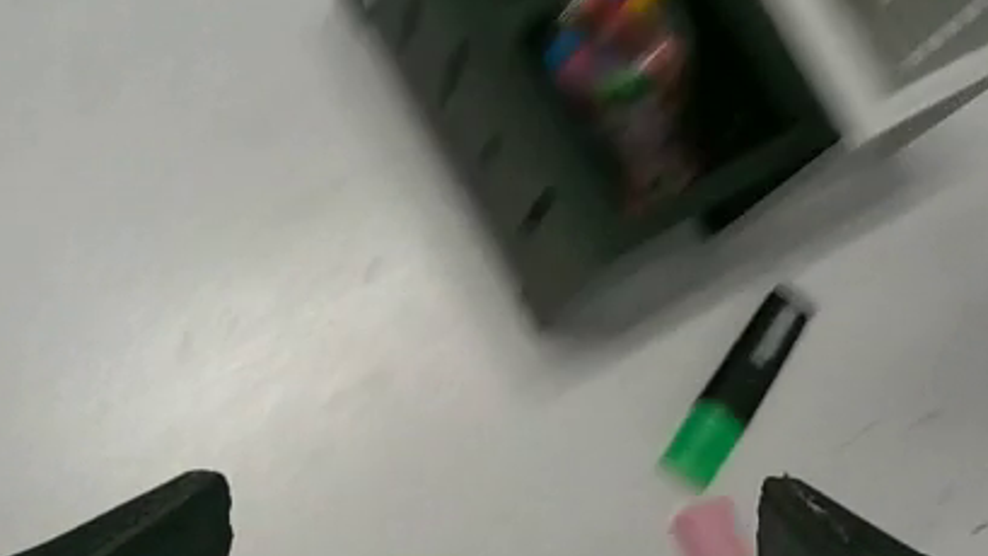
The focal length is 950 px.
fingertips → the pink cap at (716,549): 30.5 cm
